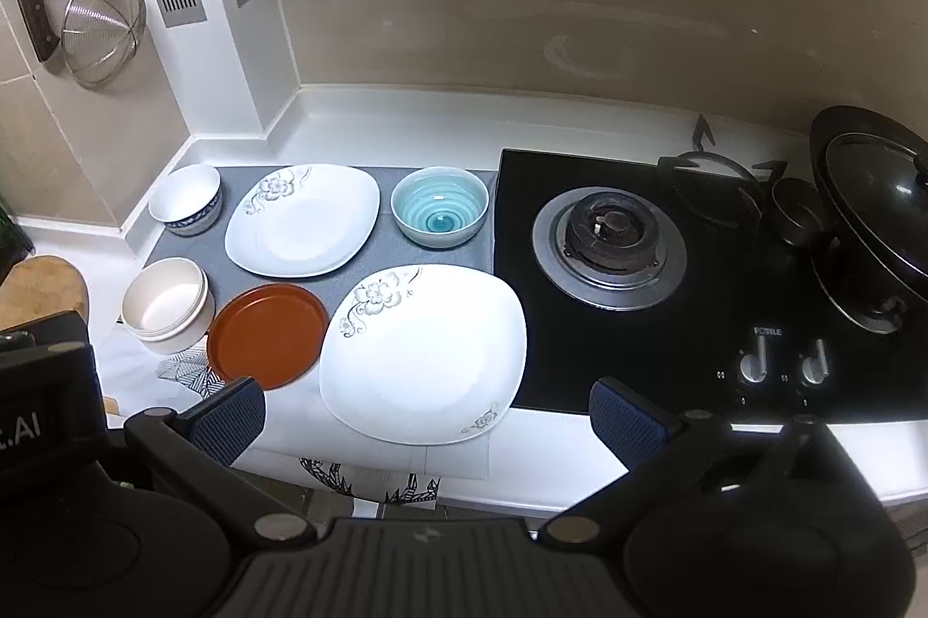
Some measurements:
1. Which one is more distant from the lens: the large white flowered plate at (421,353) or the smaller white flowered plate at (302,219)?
The smaller white flowered plate is the more distant one.
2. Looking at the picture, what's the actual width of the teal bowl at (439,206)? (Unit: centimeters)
About 12.1 centimeters across.
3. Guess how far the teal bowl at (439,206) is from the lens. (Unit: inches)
Around 25.6 inches.
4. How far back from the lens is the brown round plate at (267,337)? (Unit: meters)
About 0.542 meters from the camera.
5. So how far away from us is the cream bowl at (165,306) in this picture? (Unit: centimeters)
Approximately 57.2 centimeters.
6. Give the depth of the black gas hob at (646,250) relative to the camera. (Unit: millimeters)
565 millimeters or so.
